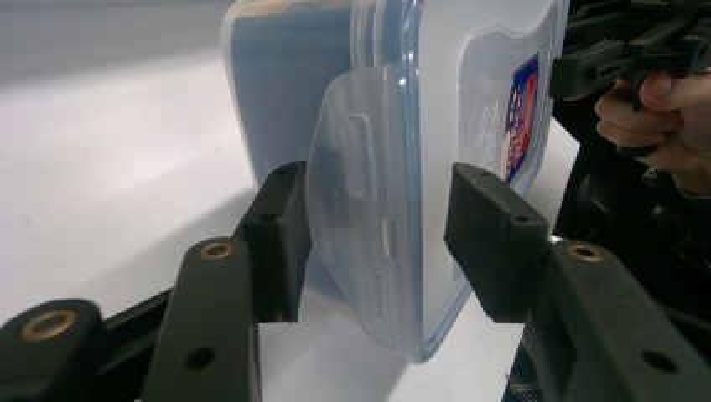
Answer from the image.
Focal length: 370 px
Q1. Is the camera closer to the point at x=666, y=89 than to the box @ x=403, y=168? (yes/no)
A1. no

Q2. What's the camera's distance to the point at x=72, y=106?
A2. roughly 6.2 inches

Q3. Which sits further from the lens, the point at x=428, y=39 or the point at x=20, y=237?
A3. the point at x=20, y=237

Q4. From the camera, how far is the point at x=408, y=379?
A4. roughly 7.0 inches

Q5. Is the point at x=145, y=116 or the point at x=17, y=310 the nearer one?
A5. the point at x=17, y=310

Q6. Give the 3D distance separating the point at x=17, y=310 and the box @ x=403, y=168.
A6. roughly 5.1 inches

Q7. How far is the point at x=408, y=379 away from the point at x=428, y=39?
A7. roughly 6.0 inches

